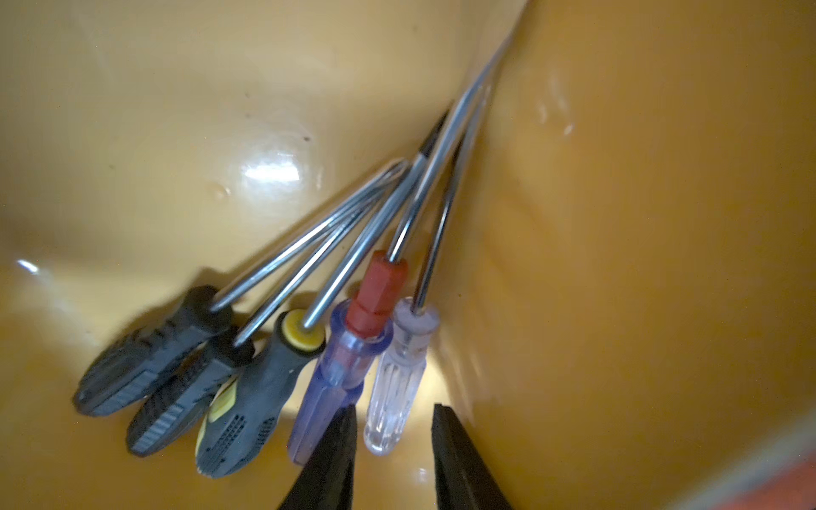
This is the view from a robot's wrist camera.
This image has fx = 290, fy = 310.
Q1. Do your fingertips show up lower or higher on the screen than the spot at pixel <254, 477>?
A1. higher

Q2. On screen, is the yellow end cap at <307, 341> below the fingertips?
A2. no

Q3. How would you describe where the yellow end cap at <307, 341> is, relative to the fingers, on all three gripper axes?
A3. 3 centimeters left, 2 centimeters up, 1 centimeter forward

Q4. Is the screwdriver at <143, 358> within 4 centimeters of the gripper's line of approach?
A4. no

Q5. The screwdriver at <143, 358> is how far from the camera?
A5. 9 centimeters

